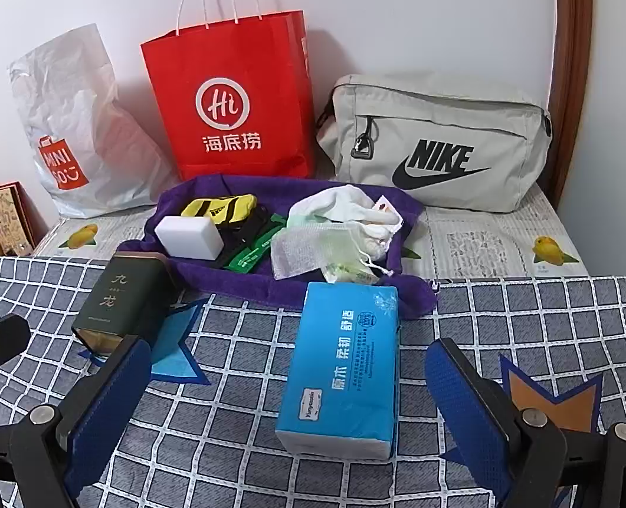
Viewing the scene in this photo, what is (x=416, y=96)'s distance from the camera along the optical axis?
1.545 feet

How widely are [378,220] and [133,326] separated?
30.8 centimetres

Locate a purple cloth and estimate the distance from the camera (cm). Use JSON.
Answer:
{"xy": [216, 279], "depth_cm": 40.4}

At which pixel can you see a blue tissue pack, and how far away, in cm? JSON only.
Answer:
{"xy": [343, 370], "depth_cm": 27.9}

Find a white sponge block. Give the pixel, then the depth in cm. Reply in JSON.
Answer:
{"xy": [190, 237], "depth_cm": 43.9}

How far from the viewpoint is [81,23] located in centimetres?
48.5

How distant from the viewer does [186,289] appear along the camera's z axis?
0.43 m

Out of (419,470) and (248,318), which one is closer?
(419,470)

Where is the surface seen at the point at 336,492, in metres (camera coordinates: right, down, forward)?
(0.022, 0.196, 0.252)

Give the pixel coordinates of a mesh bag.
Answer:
(317, 246)

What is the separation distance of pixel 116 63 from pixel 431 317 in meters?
0.68

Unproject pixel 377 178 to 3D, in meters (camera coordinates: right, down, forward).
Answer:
(0.095, -0.108, 0.513)

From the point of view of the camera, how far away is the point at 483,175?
1.557 feet

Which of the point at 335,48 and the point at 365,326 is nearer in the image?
the point at 365,326

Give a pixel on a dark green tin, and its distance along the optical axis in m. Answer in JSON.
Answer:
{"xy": [125, 305], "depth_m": 0.340}

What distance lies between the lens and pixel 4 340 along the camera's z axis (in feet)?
0.37

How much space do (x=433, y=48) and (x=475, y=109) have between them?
0.16 m

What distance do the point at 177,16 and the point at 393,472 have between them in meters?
0.70

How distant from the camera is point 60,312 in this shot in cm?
40.9

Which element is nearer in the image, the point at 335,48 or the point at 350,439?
the point at 350,439

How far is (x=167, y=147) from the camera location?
2.004ft

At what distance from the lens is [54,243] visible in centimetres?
53.2

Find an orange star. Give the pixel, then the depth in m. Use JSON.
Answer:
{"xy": [553, 399], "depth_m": 0.283}
